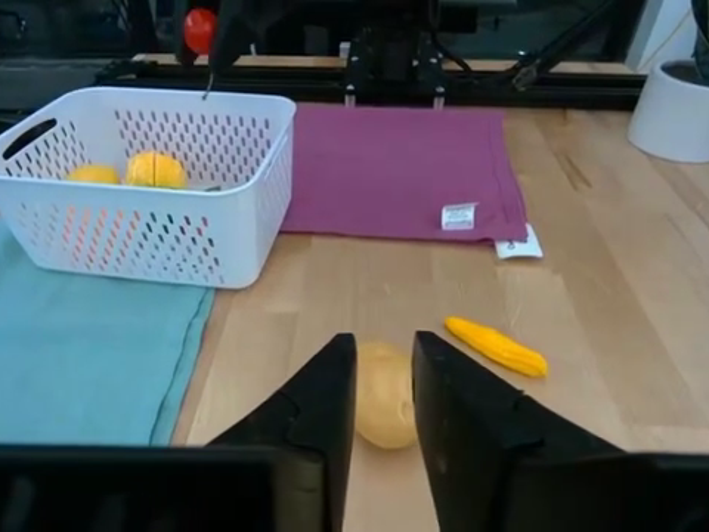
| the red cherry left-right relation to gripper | Left. |
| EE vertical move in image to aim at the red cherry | Up. |
